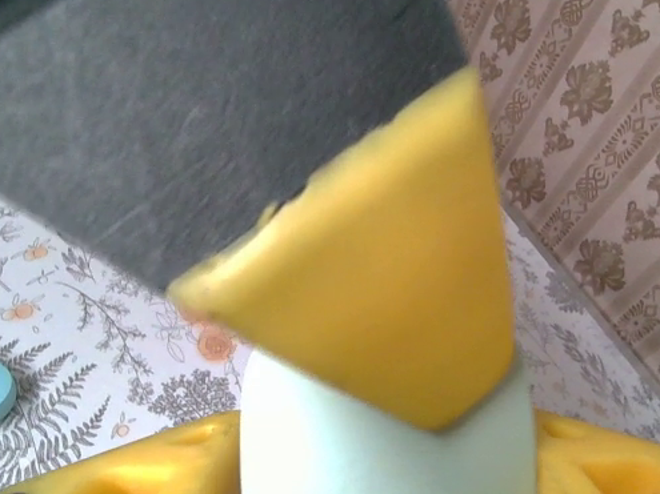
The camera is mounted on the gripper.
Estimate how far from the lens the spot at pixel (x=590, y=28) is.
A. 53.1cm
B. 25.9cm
A. 53.1cm
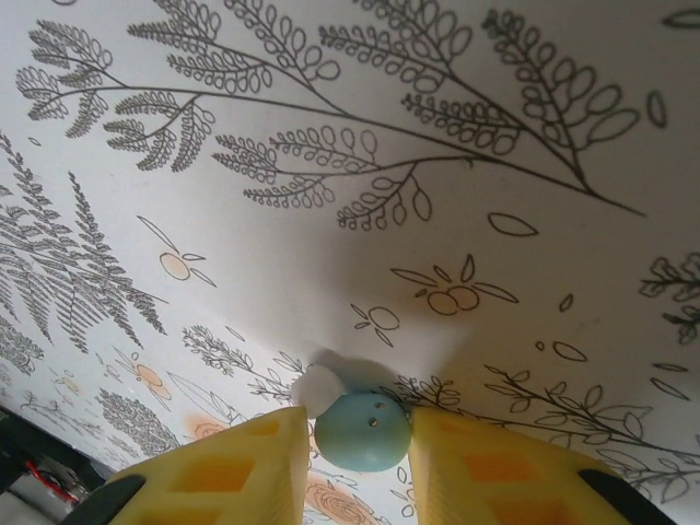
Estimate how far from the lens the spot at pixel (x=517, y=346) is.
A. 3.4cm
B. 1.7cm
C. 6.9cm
C. 6.9cm
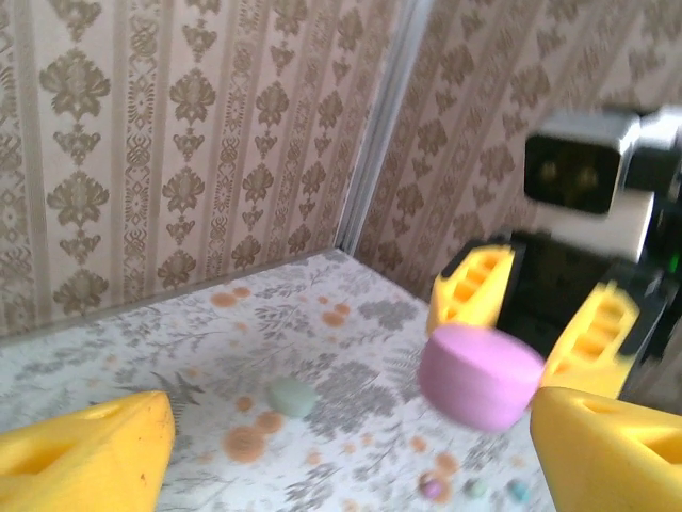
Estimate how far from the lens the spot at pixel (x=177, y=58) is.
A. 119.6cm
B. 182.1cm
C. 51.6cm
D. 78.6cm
C. 51.6cm
